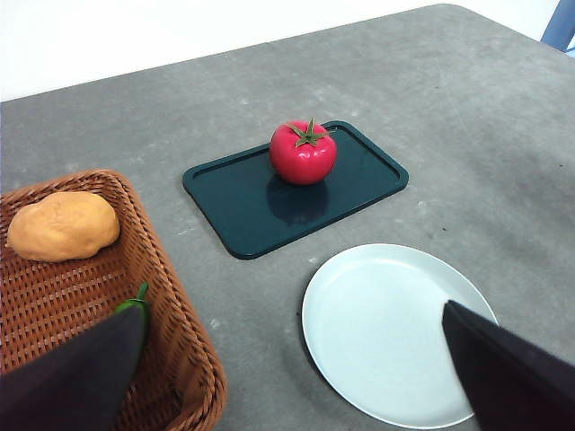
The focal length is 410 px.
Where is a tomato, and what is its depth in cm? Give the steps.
Pixel: (303, 152)
Edges: (269, 152), (336, 152)
Span in the image = 336 - 269 = 67 px
Physical span ≈ 8.1 cm
Distance = focal length * physical span / span in the image = 410 * 8.1 / 67 = 49.6 cm
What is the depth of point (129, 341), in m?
0.11
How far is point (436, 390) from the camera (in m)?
0.35
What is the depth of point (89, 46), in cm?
62.6
